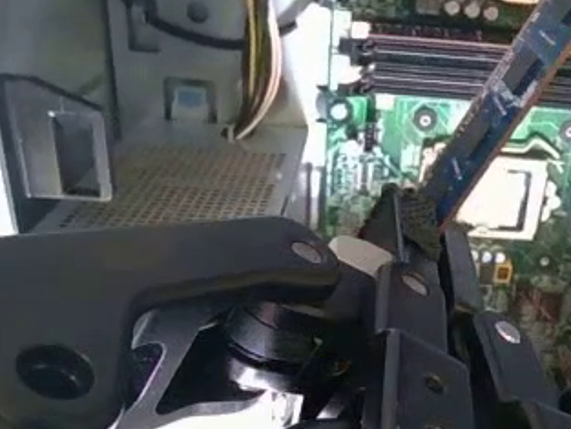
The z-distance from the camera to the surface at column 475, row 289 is 13.4 cm.
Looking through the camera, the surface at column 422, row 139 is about 36.9 cm away.
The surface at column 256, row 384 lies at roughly 10.7 cm from the camera.
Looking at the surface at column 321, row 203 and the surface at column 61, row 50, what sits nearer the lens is the surface at column 61, row 50.
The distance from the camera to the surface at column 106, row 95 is 37.6 cm.
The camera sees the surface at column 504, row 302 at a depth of 40.2 cm.
